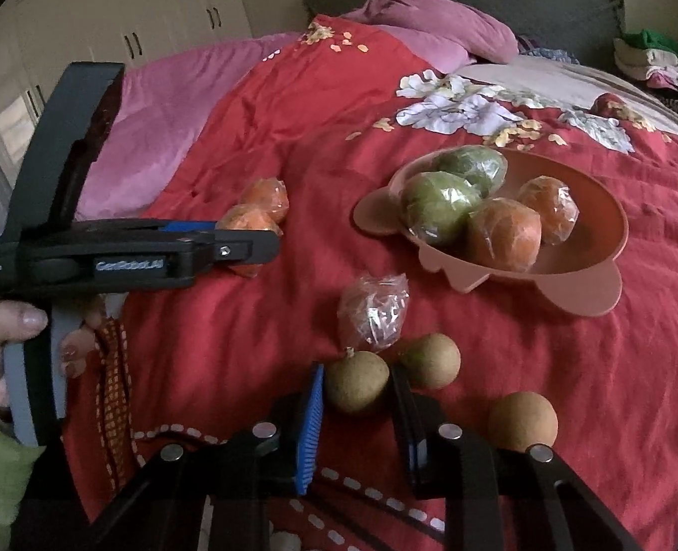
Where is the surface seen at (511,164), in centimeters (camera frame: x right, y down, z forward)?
(12.6, -8.5, 19.1)

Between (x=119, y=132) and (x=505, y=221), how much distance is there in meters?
0.47

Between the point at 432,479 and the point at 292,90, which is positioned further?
the point at 292,90

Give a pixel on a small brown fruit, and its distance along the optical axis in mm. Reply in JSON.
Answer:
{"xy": [356, 382], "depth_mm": 104}

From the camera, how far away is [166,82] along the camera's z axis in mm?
347

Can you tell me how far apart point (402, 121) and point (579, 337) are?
28.1cm

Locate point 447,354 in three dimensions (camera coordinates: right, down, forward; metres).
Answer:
(0.040, 0.029, 0.105)

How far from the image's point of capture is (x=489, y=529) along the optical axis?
0.04 metres

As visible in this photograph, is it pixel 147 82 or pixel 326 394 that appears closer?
pixel 326 394

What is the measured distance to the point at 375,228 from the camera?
0.17 metres

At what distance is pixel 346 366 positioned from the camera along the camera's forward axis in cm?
10.9

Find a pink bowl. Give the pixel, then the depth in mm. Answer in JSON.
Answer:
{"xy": [605, 246], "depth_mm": 119}

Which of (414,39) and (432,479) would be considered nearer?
(432,479)

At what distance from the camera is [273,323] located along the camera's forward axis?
0.15m

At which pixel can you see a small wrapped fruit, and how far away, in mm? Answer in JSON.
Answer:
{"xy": [371, 311], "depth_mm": 121}

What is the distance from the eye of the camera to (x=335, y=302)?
0.494 ft

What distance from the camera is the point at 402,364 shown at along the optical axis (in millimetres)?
113

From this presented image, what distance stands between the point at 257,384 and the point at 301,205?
131mm

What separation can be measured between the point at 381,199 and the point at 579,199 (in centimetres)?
13.6

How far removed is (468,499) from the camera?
0.05 meters
